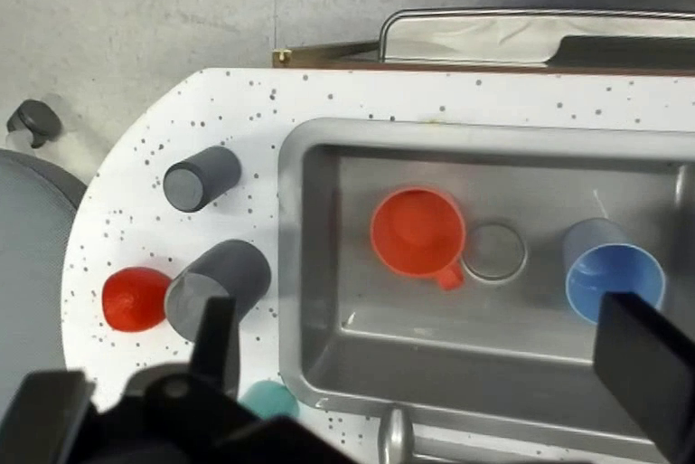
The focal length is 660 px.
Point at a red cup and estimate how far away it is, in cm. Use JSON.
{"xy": [138, 285], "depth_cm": 41.9}
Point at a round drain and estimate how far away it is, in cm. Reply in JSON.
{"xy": [492, 258], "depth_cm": 44.6}
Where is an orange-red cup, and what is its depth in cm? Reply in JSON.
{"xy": [419, 223], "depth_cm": 45.0}
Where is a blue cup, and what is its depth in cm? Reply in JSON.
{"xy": [612, 267], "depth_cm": 36.9}
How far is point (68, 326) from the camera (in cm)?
47.6
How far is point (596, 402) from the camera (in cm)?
41.2
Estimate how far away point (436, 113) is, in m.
0.362
